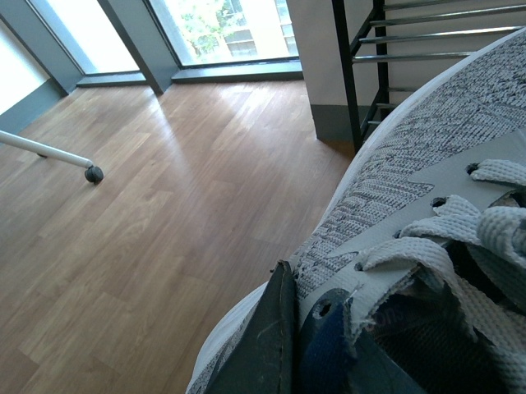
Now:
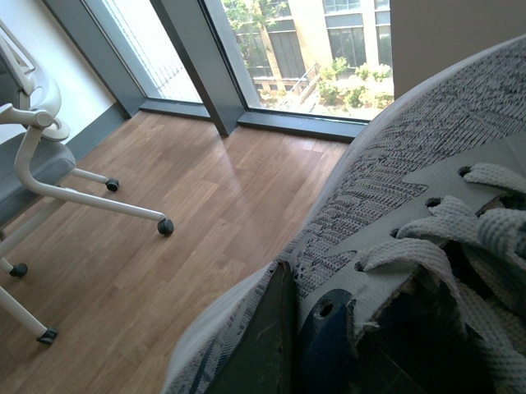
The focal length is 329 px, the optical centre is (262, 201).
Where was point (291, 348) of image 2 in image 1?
on the gripper
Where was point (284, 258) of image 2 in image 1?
on the gripper
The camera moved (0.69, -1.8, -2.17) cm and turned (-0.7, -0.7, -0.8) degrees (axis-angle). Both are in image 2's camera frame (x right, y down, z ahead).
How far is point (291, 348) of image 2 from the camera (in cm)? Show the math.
In image 1: it moves with the camera, so can't triangulate
Depth by eye ≈ 6.8 cm
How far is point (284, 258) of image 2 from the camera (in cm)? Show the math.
In image 1: it moves with the camera, so can't triangulate
Depth by eye ≈ 10.3 cm
